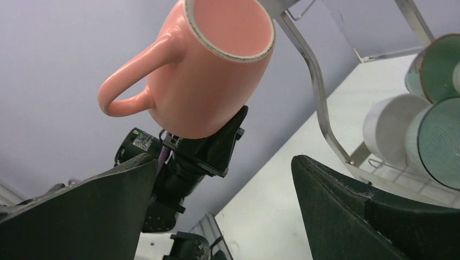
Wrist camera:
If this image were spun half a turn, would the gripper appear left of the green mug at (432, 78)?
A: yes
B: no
B
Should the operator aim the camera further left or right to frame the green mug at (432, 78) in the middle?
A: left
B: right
B
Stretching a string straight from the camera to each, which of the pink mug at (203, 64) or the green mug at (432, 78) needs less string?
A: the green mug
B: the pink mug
B
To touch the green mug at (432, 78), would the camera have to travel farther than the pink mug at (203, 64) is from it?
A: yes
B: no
A
